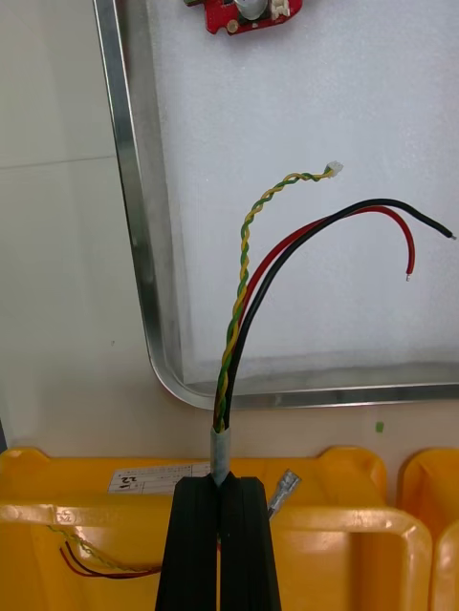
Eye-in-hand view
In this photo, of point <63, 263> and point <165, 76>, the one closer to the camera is point <165, 76>.
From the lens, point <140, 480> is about 26 centimeters away.
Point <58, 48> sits 22 centimeters from the camera.
